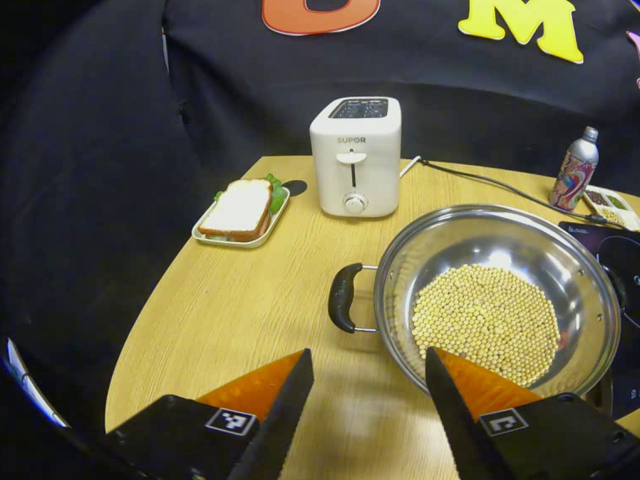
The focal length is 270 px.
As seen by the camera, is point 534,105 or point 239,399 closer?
point 239,399

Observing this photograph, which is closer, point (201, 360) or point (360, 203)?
point (201, 360)

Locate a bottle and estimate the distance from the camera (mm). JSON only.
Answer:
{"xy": [576, 169], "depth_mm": 274}

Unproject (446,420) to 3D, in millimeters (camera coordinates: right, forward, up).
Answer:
(49, 80, -89)

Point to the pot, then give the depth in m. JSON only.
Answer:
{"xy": [499, 301], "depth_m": 0.245}

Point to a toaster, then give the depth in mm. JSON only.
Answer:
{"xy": [355, 156], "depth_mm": 309}

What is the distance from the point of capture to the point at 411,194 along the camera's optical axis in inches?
16.73

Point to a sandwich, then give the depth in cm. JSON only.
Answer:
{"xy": [240, 211], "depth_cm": 38.1}

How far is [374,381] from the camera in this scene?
211mm

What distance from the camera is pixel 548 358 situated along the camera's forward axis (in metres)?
0.17

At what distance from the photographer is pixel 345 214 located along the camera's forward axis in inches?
14.84

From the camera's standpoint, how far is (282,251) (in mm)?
359

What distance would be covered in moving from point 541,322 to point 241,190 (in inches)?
18.39

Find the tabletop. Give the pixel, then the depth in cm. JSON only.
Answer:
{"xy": [235, 313], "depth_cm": 29.3}

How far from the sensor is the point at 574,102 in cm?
34.7

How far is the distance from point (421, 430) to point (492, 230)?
0.854 feet

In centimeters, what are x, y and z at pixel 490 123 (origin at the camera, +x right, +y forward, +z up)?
(38.4, 48.2, 32.2)

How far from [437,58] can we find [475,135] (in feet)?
0.77

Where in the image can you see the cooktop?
[637, 305]

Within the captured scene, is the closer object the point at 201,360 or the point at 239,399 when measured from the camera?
the point at 239,399

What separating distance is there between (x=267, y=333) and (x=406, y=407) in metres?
0.16

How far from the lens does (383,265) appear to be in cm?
23.6

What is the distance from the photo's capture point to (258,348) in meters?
0.26
